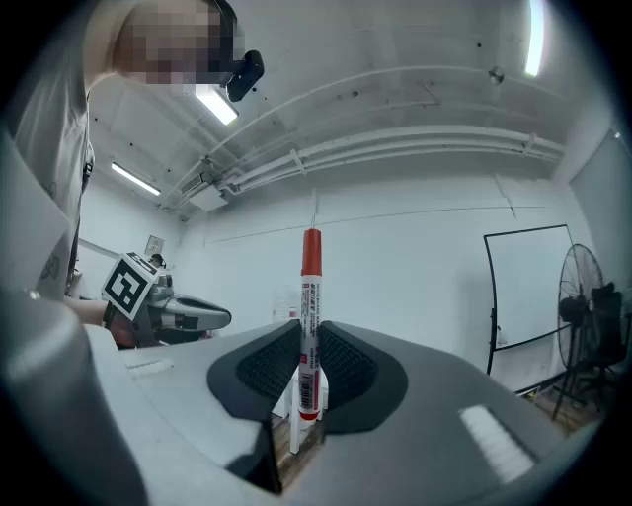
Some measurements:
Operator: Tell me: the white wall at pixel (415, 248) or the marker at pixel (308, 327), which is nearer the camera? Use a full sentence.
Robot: Out of the white wall at pixel (415, 248) and the marker at pixel (308, 327), closest to the camera is the marker.
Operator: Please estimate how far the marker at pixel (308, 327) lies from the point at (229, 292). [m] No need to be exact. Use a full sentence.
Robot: The distance of the marker at pixel (308, 327) from the point at (229, 292) is about 2.4m.
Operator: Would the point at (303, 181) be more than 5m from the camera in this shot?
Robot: No
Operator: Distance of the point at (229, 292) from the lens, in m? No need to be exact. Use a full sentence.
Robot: The image puts the point at (229, 292) at a depth of 2.0m.
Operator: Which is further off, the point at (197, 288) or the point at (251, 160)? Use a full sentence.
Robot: Seen from the camera, of the point at (197, 288) and the point at (251, 160) the further one is the point at (197, 288).
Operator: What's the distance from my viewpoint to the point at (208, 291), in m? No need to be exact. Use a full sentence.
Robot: The image puts the point at (208, 291) at a depth of 2.3m.
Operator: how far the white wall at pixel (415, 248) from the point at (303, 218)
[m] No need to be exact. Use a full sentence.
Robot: The real-world distance between the white wall at pixel (415, 248) and the point at (303, 218) is approximately 1.3m.
